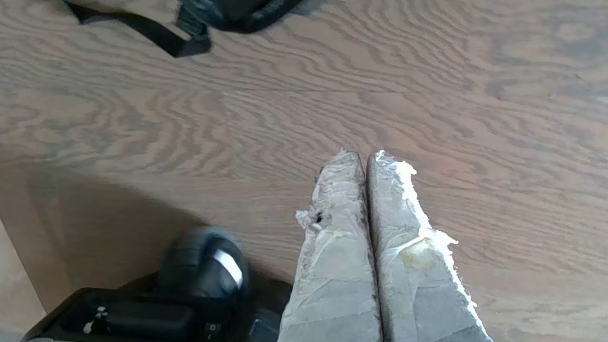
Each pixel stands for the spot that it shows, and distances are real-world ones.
how far is it the point at (67, 138) to the point at (80, 52)

138mm

the depth at the point at (184, 26)?

402mm

If I'm looking through this camera, how far away is the point at (169, 230)?

677mm

What distance separates the point at (402, 14) from the camera?

468mm

How far is the point at (67, 138) from where the picture was taken?

637mm

What depth would a depth sensor at the camera report for the point at (80, 52)?

572mm

depth from camera for the point at (494, 172)

523mm

